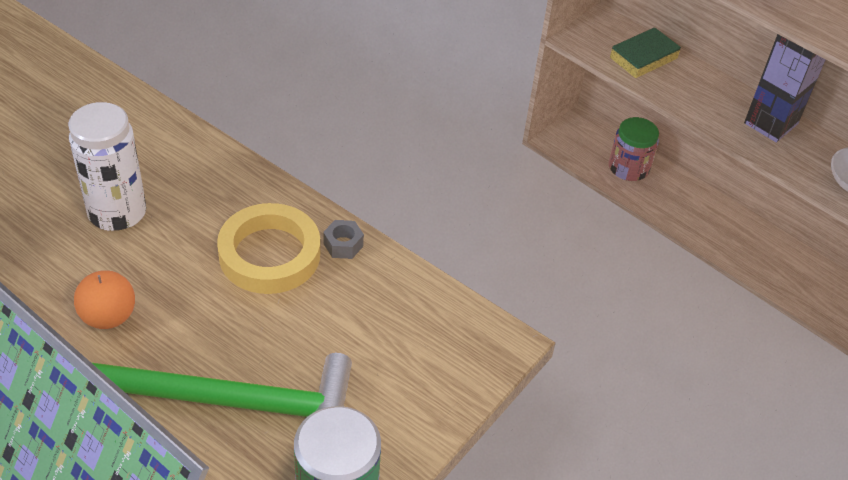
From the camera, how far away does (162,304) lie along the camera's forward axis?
115.8cm

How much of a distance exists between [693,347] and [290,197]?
102.5 cm

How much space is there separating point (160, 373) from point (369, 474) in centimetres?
26.1

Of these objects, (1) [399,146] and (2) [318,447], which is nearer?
(2) [318,447]

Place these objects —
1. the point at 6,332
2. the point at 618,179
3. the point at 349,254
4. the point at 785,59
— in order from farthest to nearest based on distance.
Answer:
1. the point at 618,179
2. the point at 785,59
3. the point at 349,254
4. the point at 6,332

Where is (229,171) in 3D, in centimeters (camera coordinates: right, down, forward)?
(-22.7, -8.0, 129.3)

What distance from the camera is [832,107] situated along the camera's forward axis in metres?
1.989

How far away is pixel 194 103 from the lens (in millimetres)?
2380

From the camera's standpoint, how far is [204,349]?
1123 millimetres

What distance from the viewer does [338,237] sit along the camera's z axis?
1.234 metres

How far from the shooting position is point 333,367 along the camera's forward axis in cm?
108.7

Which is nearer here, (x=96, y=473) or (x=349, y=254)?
(x=96, y=473)

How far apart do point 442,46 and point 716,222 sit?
762 mm

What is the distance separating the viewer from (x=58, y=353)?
919mm

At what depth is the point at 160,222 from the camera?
1234 millimetres

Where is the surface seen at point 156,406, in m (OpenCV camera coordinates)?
(-0.260, 0.162, 1.075)

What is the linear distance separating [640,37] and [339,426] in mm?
1387
